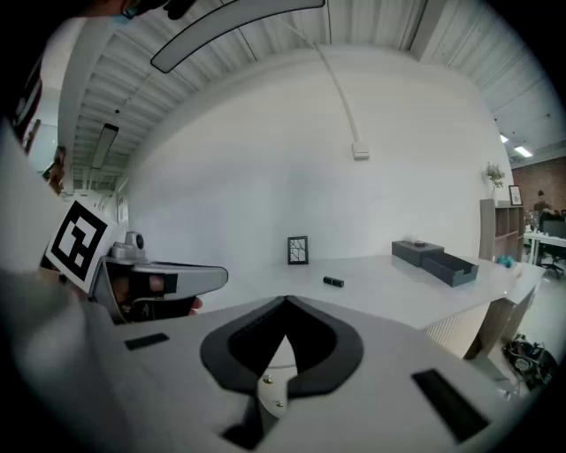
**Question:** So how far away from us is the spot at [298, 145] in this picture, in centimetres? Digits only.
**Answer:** 70.5

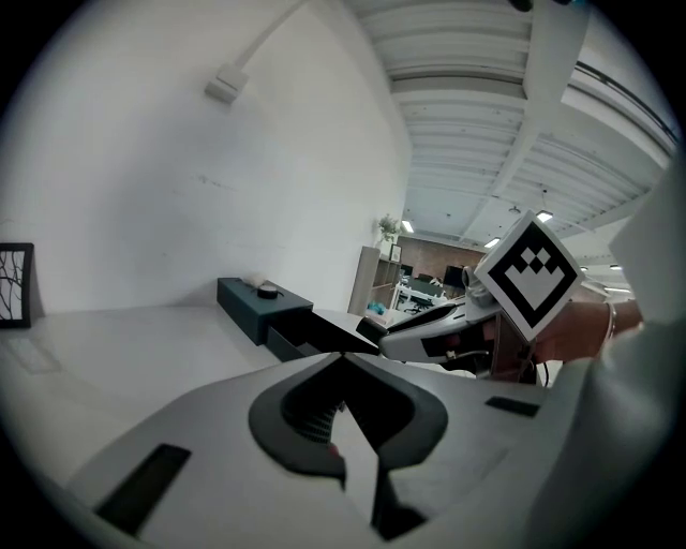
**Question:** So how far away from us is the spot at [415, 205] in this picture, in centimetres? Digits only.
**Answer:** 350.2

